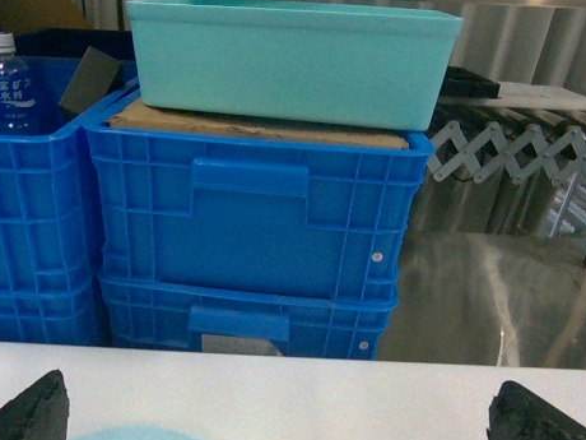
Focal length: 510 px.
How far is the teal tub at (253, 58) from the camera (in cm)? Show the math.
True size ≈ 29.9 cm
Edges: (134, 50), (444, 72)
Apparent size = √((444 − 134)² + (72 − 50)²) = 311 px
Distance from the camera = focal length × true size / apparent size = 510 × 29.9 / 311 = 49.0 cm
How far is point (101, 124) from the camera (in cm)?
48.0
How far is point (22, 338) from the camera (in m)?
0.529
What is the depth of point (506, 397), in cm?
9.6
